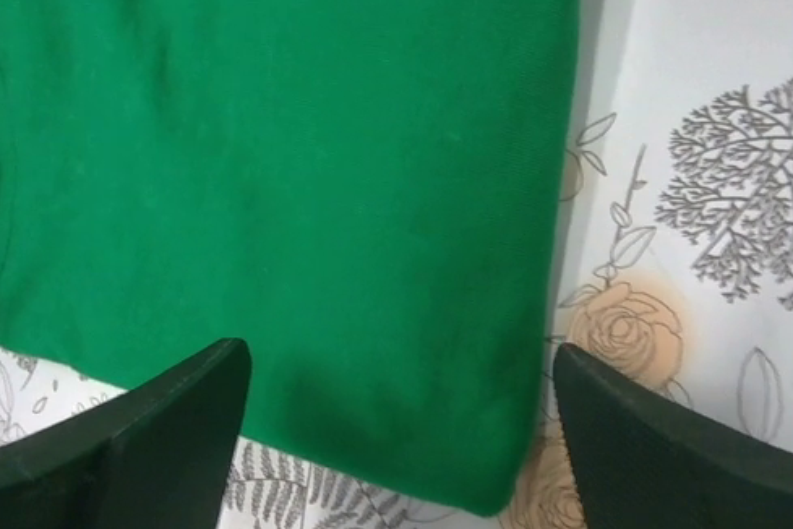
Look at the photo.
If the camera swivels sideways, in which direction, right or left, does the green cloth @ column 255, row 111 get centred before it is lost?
left
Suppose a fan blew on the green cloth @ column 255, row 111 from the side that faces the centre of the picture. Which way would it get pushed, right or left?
left
